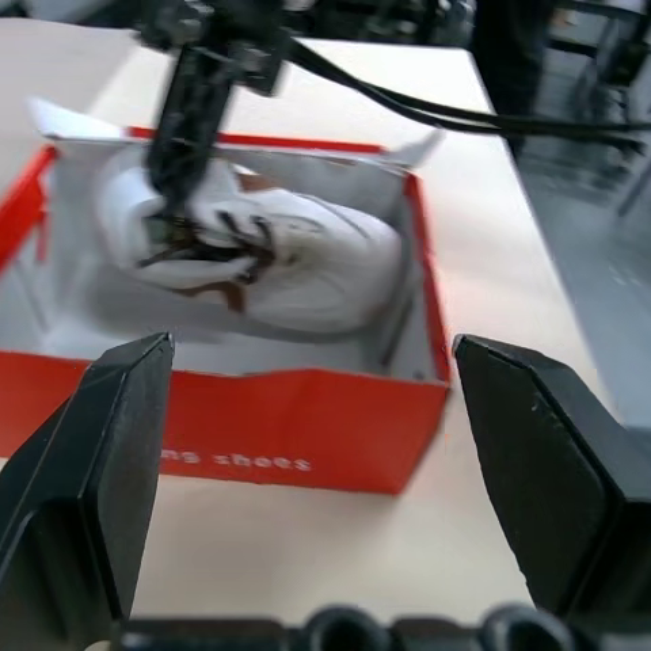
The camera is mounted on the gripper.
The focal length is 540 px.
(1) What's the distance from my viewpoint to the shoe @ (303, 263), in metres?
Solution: 0.242
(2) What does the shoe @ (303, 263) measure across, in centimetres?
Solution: 6.1
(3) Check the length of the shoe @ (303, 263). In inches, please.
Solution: 5.6
